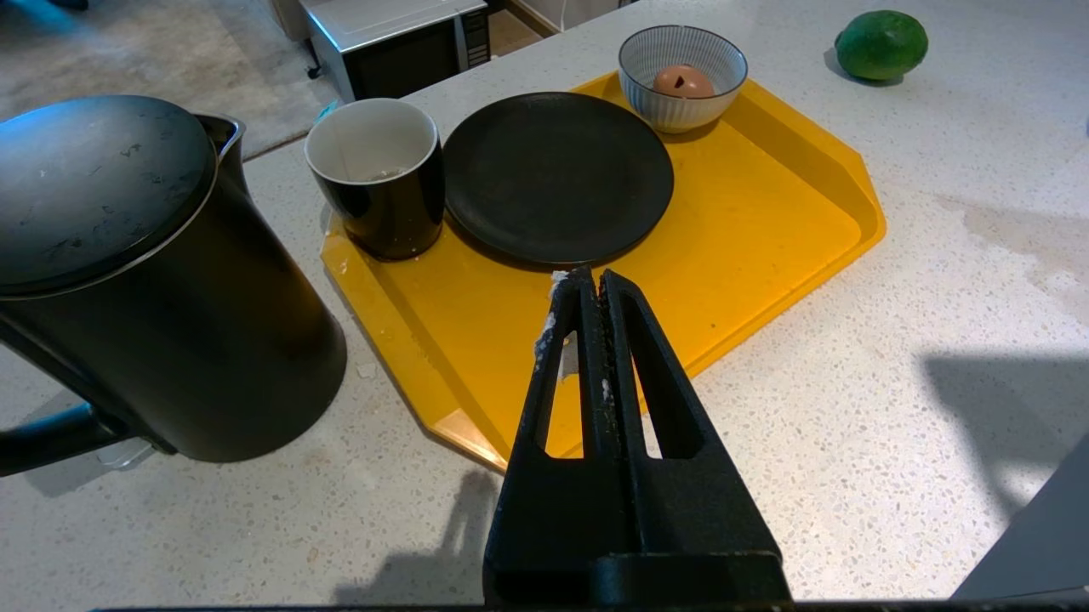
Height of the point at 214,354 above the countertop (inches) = 4
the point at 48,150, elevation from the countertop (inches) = 7
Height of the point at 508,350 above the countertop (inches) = 0
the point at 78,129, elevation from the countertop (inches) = 7
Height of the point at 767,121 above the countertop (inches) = 1
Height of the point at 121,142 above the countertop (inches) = 7
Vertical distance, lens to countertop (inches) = 14
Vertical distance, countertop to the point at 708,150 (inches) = 0
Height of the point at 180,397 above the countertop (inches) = 3
